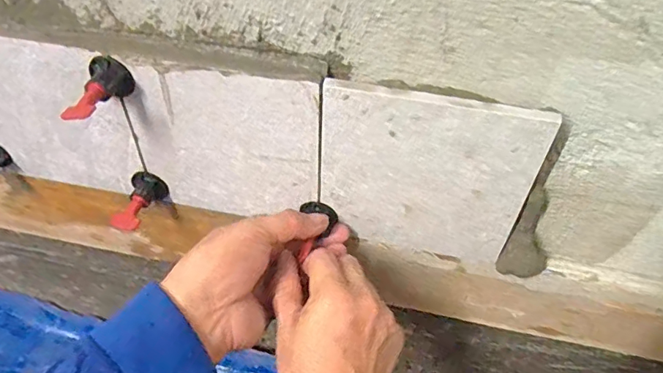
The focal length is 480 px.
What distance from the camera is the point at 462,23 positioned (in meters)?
0.284

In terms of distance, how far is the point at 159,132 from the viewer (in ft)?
1.248

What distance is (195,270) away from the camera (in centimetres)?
30.4

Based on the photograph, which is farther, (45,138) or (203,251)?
(45,138)

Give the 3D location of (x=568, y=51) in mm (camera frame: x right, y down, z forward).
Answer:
(138, -79, 281)

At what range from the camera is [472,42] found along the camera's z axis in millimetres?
291

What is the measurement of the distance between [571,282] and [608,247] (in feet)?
0.132

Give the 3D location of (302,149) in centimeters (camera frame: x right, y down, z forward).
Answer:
(-2.1, -2.7, 35.8)

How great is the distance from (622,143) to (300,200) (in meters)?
0.235

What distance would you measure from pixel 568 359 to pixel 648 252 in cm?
19.8

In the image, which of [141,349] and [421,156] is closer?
[141,349]

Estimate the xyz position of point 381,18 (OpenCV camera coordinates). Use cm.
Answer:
(3.0, -10.1, 29.1)

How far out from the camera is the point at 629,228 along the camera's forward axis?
0.369 metres

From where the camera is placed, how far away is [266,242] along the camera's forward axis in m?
0.336

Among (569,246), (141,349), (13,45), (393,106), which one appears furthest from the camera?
(569,246)

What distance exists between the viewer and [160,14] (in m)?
0.322

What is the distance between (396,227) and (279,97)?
14.7 centimetres

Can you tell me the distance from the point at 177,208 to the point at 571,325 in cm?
37.7

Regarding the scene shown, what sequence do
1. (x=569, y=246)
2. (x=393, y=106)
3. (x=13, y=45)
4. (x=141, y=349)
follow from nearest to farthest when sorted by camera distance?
(x=141, y=349)
(x=393, y=106)
(x=13, y=45)
(x=569, y=246)

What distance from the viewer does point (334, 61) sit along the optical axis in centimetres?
31.9

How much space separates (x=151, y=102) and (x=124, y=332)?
16.3 cm

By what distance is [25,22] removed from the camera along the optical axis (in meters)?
0.357
